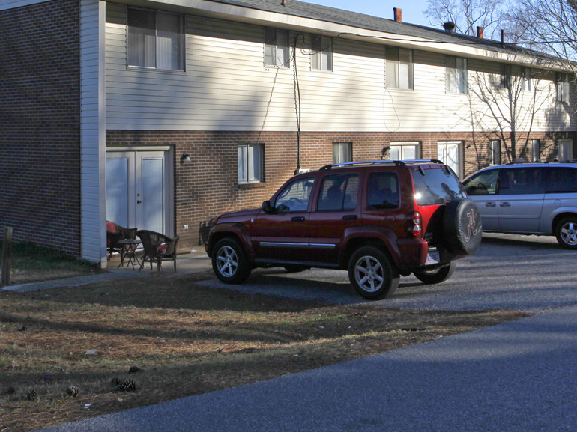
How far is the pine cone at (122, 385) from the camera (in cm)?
581.2
